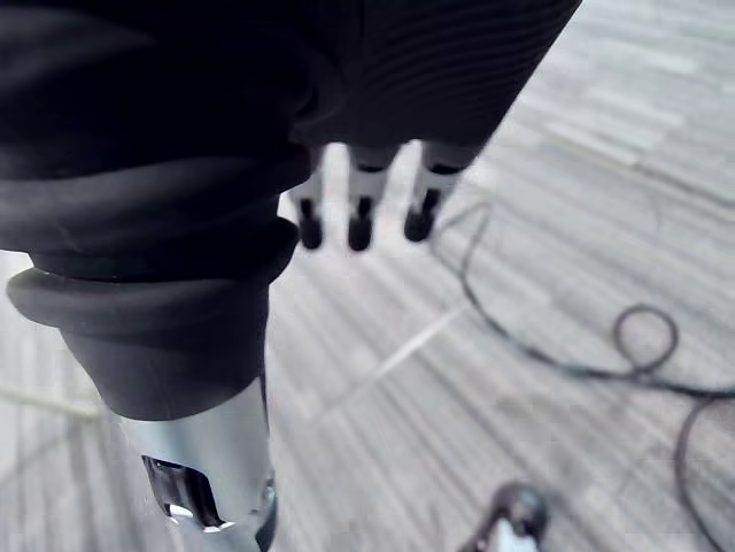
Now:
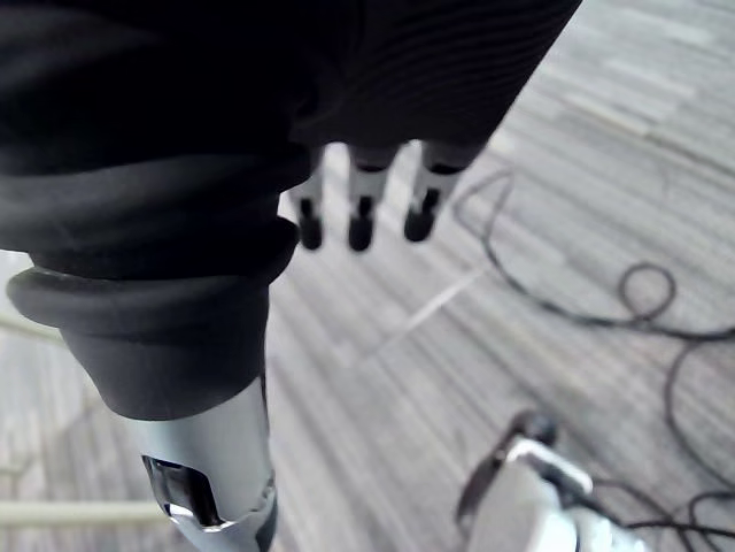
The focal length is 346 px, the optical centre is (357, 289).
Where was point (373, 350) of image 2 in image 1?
[339, 400]
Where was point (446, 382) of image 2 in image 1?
[419, 443]
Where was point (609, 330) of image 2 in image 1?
[604, 383]
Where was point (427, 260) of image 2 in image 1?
[401, 298]
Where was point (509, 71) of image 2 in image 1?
on the gripper
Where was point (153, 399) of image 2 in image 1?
on the gripper
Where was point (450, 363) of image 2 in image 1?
[424, 420]
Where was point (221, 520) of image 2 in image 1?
on the gripper
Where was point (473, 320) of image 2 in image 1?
[451, 368]
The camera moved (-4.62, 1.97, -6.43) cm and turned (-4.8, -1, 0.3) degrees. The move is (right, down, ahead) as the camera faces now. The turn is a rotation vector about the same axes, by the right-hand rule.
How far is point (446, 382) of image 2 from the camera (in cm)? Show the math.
In image 1: (419, 443)
Lens distortion: small
Without the rotation = (419, 443) rotated by (4.8, 1, -0.3) degrees = (424, 410)
Parallax in y = 410 - 382 = 28 px
Pixels from centre = 410 - 289 = 121 px
Depth = (focal length * move down - pixels from centre * move ahead) / parallax = (346 * 1.97 - 121 * (-6.43)) / 28 = (681.62 - (-778.03)) / 28 = 1459.65 / 28 = 52.1 cm
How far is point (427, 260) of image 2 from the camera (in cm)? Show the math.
In image 1: (401, 298)
Lens distortion: small
Without the rotation = (401, 298) rotated by (4.8, 1, -0.3) degrees = (407, 269)
Parallax in x = 407 - 427 = -20 px
Pixels from centre = 407 - 357 = 50 px
Depth = (focal length * move right - pixels from centre * move ahead) / parallax = (346 * (-4.62) - 50 * (-6.43)) / (-20) = (-1598.52 - (-321.5)) / (-20) = -1277.02 / (-20) = 63.9 cm
